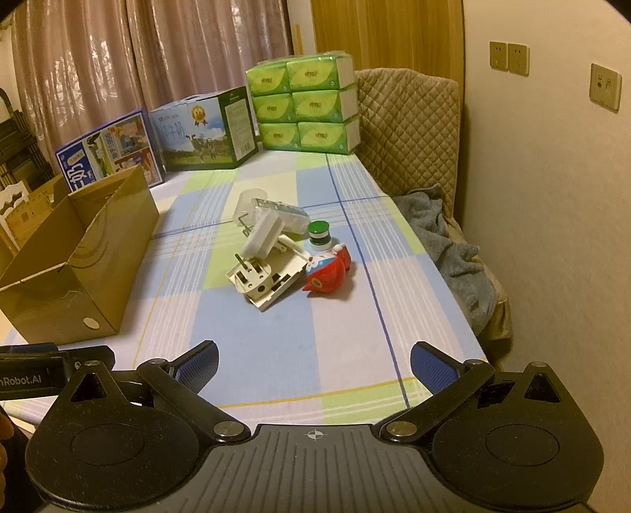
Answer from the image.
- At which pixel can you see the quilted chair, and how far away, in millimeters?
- 406,127, 804 millimetres
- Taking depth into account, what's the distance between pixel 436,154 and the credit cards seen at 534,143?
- The camera can't see the credit cards from here.
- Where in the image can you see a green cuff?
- I'd need a view that shows the green cuff, and this one doesn't.
